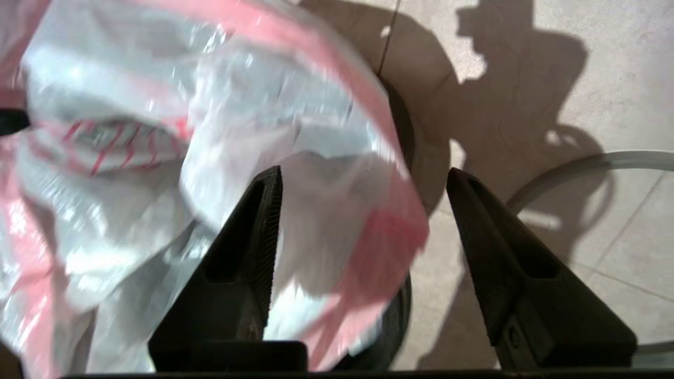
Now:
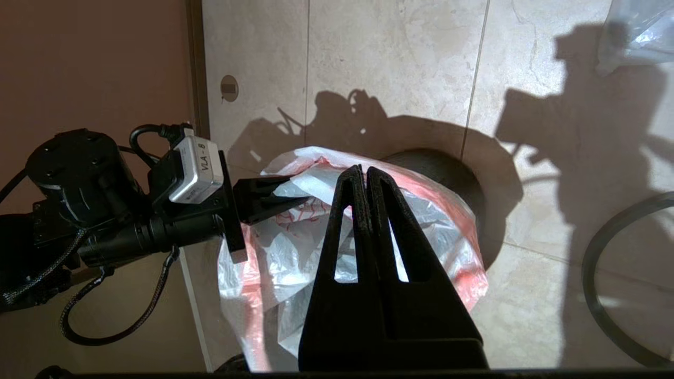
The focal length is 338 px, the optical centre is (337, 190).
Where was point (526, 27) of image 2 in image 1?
out of view
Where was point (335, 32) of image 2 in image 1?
out of view
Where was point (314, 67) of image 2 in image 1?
out of view
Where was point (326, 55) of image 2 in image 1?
out of view
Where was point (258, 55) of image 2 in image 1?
out of view
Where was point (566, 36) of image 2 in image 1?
out of view
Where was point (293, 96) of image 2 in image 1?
out of view
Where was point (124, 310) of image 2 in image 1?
out of view
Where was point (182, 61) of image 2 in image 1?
out of view
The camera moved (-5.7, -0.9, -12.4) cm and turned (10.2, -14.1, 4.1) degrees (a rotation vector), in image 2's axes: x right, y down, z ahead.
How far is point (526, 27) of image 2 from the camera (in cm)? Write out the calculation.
Same point in image 1: out of view, so can't triangulate
Depth ≈ 43.5 cm
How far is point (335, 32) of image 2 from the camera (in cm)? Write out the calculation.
Same point in image 1: out of view, so can't triangulate
Depth ≈ 59.2 cm
